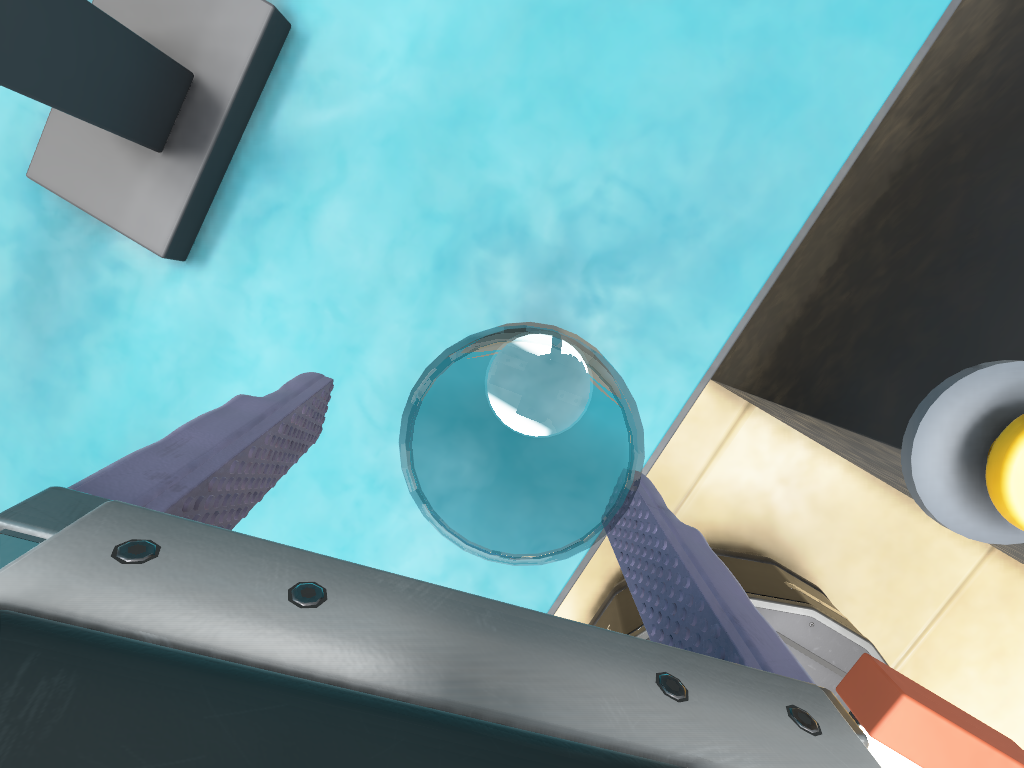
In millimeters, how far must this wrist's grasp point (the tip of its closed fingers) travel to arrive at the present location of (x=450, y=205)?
178

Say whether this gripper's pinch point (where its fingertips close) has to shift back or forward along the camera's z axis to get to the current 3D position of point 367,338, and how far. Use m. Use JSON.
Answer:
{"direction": "forward", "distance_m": 0.130}

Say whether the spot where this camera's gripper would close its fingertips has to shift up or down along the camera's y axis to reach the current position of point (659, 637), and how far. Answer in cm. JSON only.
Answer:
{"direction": "down", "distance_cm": 4.0}

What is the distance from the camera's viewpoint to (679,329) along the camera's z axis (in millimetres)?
295

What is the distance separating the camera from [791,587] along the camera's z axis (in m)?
0.915

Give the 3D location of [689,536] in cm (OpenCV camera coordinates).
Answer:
(5.2, 4.5, 14.4)

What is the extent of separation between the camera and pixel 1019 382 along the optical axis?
0.820ft

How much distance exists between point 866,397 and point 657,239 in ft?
1.387

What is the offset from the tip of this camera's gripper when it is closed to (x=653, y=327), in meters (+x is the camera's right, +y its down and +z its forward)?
(0.100, -0.060, 0.113)

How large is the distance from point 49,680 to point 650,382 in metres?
0.288

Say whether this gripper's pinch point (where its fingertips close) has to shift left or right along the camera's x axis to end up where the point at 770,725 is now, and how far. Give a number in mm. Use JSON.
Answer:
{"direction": "right", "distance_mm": 49}

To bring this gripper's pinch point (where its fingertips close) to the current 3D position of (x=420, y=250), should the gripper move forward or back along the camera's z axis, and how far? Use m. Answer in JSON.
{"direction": "forward", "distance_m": 0.120}

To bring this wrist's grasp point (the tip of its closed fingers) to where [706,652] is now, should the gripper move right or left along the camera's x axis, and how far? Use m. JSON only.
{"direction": "right", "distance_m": 0.057}

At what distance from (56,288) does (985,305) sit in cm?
77.1

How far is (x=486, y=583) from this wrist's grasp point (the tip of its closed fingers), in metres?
0.179

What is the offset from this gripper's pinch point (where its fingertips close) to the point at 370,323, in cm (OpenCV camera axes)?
(-7.6, -6.4, 12.8)

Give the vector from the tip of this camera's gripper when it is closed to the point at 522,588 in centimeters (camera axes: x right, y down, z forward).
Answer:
(2.1, 11.0, 14.1)

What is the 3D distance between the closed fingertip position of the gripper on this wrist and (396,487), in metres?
0.160

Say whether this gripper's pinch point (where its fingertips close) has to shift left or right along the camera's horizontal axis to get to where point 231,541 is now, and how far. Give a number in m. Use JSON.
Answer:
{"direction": "left", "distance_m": 0.024}

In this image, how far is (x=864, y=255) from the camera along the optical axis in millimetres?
733
